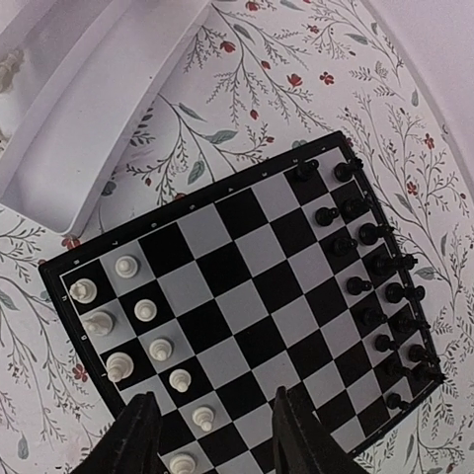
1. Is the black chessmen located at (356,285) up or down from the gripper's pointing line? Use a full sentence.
For pointing at the black chessmen located at (356,285), the required vertical shift in the gripper frame is down.
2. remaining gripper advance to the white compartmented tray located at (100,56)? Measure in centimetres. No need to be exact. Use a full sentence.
In the gripper's forward direction, the gap from the tips to the white compartmented tray located at (100,56) measures 25 centimetres.
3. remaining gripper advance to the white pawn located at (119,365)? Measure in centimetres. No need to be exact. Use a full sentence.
In the gripper's forward direction, the gap from the tips to the white pawn located at (119,365) measures 10 centimetres.
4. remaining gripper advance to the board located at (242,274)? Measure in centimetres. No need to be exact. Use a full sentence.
In the gripper's forward direction, the gap from the tips to the board located at (242,274) measures 15 centimetres.
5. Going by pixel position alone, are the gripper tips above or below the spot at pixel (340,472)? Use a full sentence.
The gripper tips appear above the spot at pixel (340,472) in the shot.
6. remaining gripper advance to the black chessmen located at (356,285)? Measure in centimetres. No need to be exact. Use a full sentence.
In the gripper's forward direction, the gap from the tips to the black chessmen located at (356,285) measures 15 centimetres.
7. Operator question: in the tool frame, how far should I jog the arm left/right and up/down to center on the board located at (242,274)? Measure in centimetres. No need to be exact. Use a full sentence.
Aligning the claw with the board located at (242,274) in the gripper's own frame takes 2 centimetres right and 5 centimetres down.
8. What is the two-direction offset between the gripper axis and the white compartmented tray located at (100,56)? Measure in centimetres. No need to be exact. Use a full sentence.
The in-plane displacement from the gripper axis to the white compartmented tray located at (100,56) amounts to 10 centimetres left and 12 centimetres up.
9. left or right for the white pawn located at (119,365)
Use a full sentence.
To grasp the white pawn located at (119,365), the jaws have to slide left.
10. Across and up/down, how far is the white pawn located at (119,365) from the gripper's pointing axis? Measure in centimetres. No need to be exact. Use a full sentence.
To center the white pawn located at (119,365) on the tool axis, the gripper moves 6 centimetres left and 9 centimetres down.
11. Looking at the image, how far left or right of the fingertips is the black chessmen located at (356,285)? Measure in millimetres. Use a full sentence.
Centering the tool tip on the black chessmen located at (356,285) calls for a sideways translation of 121 millimetres right.
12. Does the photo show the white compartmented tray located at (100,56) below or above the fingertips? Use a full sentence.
The white compartmented tray located at (100,56) appears above the fingertips in the photo.
